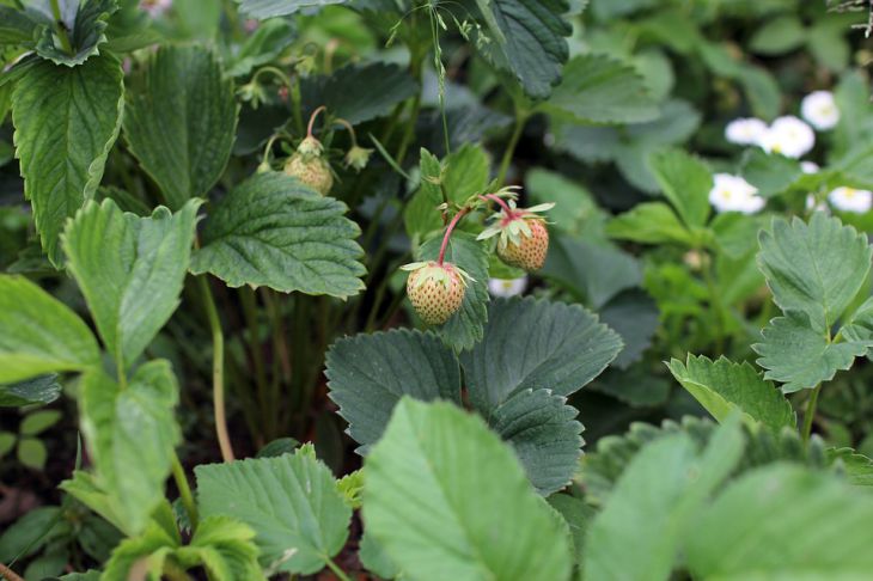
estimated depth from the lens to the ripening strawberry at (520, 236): 42 cm.
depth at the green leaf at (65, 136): 43 cm.
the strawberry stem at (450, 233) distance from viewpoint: 42 cm.
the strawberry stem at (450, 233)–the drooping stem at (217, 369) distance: 9 cm.
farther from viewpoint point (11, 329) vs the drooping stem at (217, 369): The drooping stem at (217, 369).
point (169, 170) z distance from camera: 46 cm.
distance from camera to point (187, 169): 46 cm.
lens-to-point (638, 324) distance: 54 cm.
